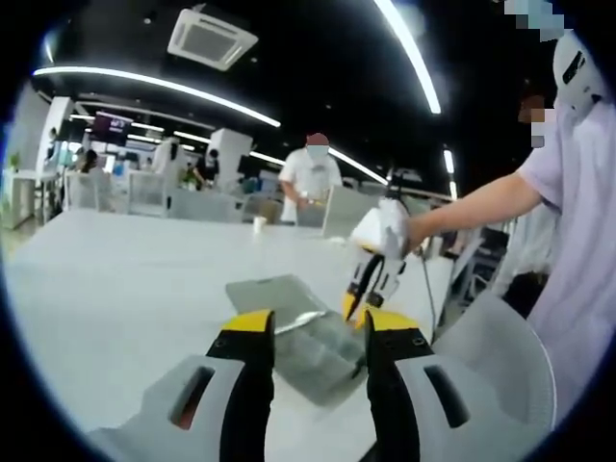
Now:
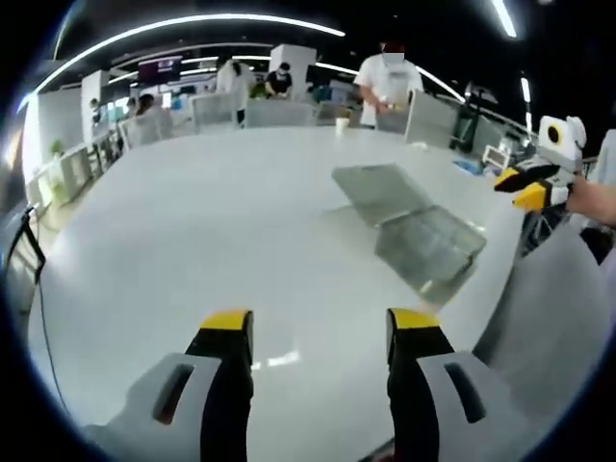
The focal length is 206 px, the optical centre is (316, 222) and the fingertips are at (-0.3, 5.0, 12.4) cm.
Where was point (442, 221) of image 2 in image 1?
[332, 330]
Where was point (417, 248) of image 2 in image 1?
[304, 359]
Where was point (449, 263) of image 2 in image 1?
[337, 370]
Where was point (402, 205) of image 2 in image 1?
[293, 316]
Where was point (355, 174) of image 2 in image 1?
[248, 288]
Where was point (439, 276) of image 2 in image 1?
[329, 383]
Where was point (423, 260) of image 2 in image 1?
[312, 369]
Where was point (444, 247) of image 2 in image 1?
[331, 357]
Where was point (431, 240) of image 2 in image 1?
[318, 350]
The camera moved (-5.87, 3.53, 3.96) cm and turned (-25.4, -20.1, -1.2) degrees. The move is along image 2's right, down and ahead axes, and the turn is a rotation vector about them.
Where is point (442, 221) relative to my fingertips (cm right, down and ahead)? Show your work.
In image 1: (332, 330)
Lens distortion: too large to triangulate
Depth ≈ 27.8 cm
Right of the camera ≈ 19.7 cm
Down from the camera ≈ -0.1 cm
From the fingertips = (right, down, depth) - fingertips = (19.7, -0.1, 27.8) - (-0.3, 5.0, 12.4) = (20.0, -5.1, 15.4) cm
Between the fingers? no
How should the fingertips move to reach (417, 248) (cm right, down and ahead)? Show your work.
In image 1: (304, 359)
Lens distortion: too large to triangulate
Depth ≈ 26.1 cm
Right of the camera ≈ 14.1 cm
Down from the camera ≈ 3.6 cm
From the fingertips = (right, down, depth) - fingertips = (14.1, 3.6, 26.1) - (-0.3, 5.0, 12.4) = (14.4, -1.4, 13.7) cm
Between the fingers? no
